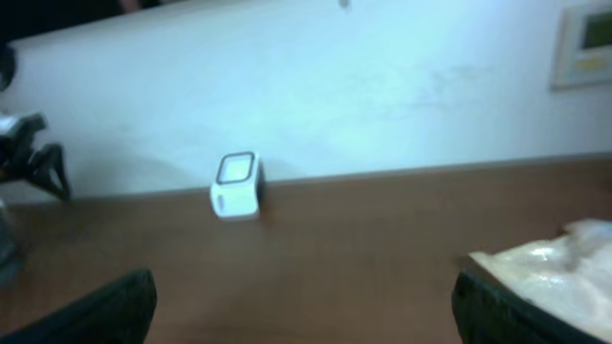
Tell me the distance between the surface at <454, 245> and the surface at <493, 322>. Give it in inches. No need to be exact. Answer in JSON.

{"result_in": 16}

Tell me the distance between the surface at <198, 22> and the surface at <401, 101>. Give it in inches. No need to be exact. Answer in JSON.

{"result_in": 16}

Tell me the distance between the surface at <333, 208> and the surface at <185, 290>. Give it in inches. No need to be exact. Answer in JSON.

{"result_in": 11}

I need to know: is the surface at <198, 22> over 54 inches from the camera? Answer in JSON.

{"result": false}

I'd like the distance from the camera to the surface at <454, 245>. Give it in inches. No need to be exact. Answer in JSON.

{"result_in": 17}

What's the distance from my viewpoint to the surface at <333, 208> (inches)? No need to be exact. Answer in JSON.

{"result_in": 23}

